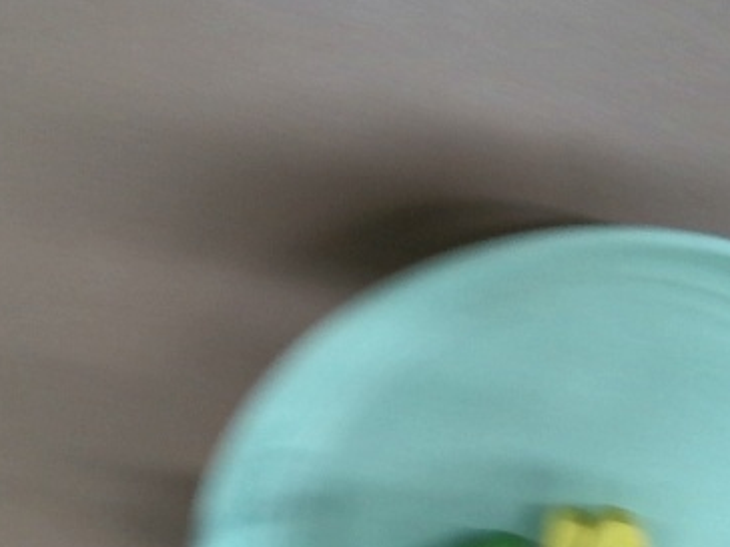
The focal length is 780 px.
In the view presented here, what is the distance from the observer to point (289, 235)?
19.5cm

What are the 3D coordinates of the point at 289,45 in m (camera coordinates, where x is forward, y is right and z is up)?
(0.185, -0.017, 0.052)

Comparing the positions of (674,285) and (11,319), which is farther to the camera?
(11,319)

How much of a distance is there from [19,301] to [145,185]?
48mm

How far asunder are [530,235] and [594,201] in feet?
0.056

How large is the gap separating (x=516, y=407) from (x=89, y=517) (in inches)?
4.91

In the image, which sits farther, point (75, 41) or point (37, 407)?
point (37, 407)

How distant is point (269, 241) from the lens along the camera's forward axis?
195mm

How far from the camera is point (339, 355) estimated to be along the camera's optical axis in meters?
0.180

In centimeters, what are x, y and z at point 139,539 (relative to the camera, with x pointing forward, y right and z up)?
(21.8, -6.4, -7.6)

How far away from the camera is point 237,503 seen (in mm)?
189

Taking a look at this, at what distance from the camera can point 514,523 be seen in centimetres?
19.9

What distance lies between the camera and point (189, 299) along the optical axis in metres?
0.201

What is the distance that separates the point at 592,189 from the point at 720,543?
9.9 centimetres

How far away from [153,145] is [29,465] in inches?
3.85

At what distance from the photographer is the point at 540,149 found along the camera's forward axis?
183 millimetres

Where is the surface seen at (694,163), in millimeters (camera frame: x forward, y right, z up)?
(180, 77, 26)

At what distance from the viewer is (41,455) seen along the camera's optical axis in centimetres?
21.6

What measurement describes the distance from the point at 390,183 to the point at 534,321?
48mm

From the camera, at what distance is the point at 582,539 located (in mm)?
193
